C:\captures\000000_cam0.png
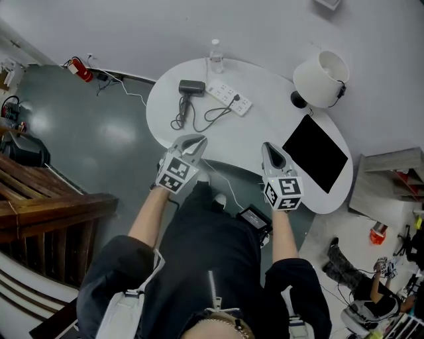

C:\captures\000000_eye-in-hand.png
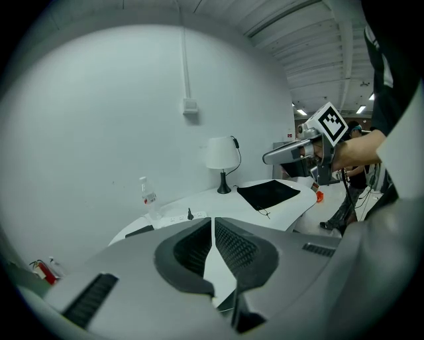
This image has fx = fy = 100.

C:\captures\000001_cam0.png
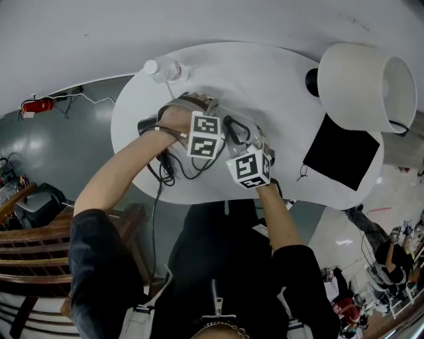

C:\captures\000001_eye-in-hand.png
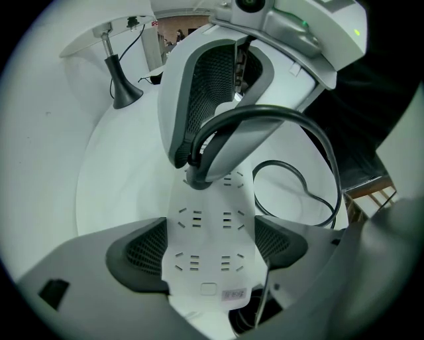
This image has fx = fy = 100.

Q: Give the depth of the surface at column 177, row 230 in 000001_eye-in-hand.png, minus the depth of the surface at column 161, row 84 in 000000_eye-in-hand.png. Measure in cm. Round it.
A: -36 centimeters.
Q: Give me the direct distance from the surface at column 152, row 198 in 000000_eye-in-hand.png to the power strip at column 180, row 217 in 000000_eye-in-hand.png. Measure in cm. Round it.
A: About 16 centimeters.
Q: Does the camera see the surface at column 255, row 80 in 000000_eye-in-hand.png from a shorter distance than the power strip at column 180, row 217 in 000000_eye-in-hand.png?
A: No.
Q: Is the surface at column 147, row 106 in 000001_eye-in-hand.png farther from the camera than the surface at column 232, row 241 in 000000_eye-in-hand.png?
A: Yes.
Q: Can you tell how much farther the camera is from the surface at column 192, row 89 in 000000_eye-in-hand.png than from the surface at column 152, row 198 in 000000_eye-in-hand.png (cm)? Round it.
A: About 12 centimeters.
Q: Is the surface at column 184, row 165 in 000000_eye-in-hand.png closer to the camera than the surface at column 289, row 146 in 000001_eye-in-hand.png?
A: No.
